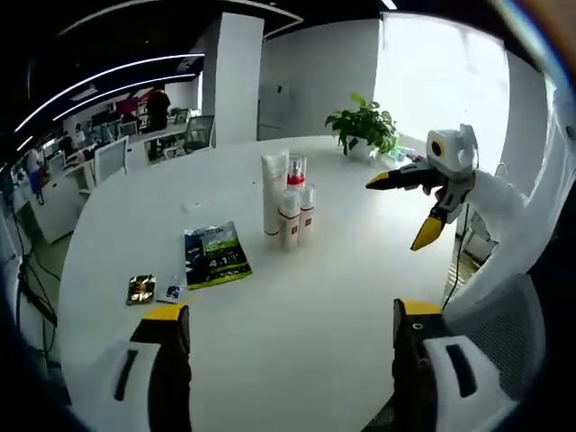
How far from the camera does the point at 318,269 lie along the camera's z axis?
0.33 metres

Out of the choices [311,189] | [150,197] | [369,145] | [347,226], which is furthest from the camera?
[369,145]

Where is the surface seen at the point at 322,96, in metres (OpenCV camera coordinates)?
(0.478, -1.820, 2.452)

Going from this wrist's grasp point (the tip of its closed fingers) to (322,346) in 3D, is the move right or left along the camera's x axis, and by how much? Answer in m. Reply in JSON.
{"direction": "right", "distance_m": 0.046}

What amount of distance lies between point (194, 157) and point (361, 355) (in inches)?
39.97

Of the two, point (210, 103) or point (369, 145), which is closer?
point (369, 145)

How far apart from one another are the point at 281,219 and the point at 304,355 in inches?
8.76

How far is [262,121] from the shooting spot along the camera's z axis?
11.587ft

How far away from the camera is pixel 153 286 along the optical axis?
25.5 centimetres

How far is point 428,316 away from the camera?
71 mm

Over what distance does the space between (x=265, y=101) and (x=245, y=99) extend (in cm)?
96.9

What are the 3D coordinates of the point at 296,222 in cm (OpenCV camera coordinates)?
(0.9, 1.1, 33.4)

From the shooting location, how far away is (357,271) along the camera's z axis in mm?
331

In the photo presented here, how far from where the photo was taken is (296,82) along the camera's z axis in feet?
8.68

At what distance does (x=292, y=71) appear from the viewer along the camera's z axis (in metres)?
2.60

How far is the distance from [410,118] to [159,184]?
8.297ft

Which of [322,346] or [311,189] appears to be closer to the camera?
[322,346]

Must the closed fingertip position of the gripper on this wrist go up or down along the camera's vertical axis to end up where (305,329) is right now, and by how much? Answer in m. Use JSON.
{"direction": "down", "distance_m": 0.111}

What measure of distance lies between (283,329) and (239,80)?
3.03 metres

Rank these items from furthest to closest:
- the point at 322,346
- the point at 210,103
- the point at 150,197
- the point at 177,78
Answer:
the point at 177,78
the point at 210,103
the point at 150,197
the point at 322,346

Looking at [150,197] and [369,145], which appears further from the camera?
[369,145]

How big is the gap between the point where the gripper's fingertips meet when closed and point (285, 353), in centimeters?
15.3

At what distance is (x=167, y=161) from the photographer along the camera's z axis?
0.81m

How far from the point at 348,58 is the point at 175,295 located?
9.910 feet

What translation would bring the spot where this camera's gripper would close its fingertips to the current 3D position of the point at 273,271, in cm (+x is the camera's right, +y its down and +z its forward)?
(-2.9, 4.6, 19.8)

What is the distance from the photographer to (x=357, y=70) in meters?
1.90

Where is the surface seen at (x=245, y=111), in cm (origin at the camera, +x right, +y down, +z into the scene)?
(-71.4, -162.9, 256.0)
